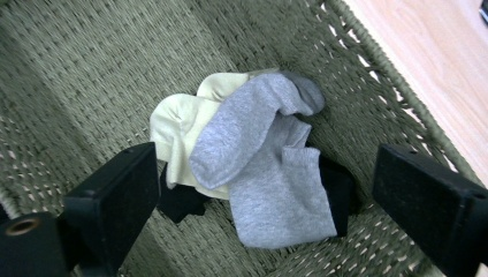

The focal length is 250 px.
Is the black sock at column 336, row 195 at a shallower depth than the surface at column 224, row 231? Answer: yes
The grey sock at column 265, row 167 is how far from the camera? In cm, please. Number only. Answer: 20
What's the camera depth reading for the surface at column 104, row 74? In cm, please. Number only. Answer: 25
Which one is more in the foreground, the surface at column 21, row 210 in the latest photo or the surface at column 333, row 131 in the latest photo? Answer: surface at column 21, row 210 in the latest photo
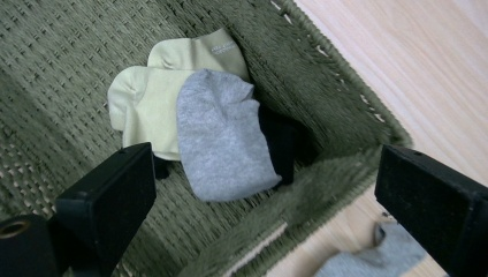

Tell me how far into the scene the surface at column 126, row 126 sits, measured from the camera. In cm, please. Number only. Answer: 22
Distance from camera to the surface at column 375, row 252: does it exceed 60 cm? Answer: no
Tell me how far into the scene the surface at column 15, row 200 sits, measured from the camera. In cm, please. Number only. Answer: 21
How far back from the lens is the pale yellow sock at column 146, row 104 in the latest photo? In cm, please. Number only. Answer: 23
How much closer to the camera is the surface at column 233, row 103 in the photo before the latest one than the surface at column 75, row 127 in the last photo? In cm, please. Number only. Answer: 6
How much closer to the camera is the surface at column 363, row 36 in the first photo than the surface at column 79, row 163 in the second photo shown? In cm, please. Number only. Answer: 13
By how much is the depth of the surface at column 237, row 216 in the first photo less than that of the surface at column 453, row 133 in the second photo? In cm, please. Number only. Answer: 6
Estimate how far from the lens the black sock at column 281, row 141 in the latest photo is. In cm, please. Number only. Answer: 21
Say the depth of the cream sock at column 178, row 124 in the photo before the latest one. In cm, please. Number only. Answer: 24
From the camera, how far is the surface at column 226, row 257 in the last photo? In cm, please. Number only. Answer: 21
